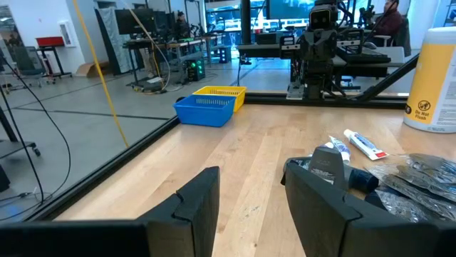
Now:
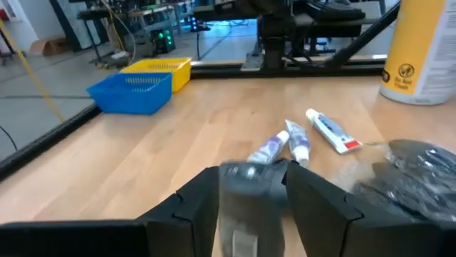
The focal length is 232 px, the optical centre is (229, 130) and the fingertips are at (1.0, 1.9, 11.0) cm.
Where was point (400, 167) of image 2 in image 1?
[417, 168]
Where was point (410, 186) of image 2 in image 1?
[424, 178]
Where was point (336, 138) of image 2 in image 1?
[369, 150]
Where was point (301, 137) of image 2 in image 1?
[343, 146]
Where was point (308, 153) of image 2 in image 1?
[349, 157]
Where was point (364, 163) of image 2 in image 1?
[390, 165]
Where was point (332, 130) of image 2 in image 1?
[365, 144]
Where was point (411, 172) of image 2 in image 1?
[425, 171]
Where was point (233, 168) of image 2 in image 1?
[304, 161]
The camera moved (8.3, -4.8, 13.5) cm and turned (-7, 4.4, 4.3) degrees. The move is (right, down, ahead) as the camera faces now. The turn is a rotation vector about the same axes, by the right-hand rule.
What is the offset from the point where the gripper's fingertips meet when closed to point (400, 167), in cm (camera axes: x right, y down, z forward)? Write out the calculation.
Same point in image 1: (417, 168)
Lens distortion: small
With the camera's turn undone = (417, 168) rotated by (7, -4.4, -4.3) degrees = (389, 125)
Disparity in y = 125 - 167 = -42 px
Pixels from centre = 125 - 130 = -5 px
Depth = (focal length * move down - pixels from centre * move ahead) / disparity = (232 * (-4.8) - (-5) * 13.5) / (-42) = (-1113.6 - (-67.5)) / (-42) = -1046.1 / (-42) = 24.9 cm
Right of the camera ~ 18.6 cm
Down from the camera ~ 3.9 cm
Offset = (right, down, depth) - fingertips = (18.6, 3.9, 24.9) - (1.0, 1.9, 11.0) = (17.6, 2.0, 13.9) cm
Between the fingers? no
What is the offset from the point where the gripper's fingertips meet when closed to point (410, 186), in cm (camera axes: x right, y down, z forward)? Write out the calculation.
Same point in image 1: (424, 178)
Lens distortion: small
With the camera's turn undone = (424, 178) rotated by (7, -4.4, -4.3) degrees = (395, 134)
Disparity in y = 134 - 186 = -52 px
Pixels from centre = 134 - 130 = 4 px
Depth = (focal length * move down - pixels from centre * move ahead) / disparity = (232 * (-4.8) - 4 * 13.5) / (-52) = (-1113.6 - 54) / (-52) = -1167.6 / (-52) = 22.5 cm
Right of the camera ~ 17.9 cm
Down from the camera ~ 5.4 cm
Offset = (right, down, depth) - fingertips = (17.9, 5.4, 22.5) - (1.0, 1.9, 11.0) = (16.9, 3.5, 11.5) cm
Between the fingers? no
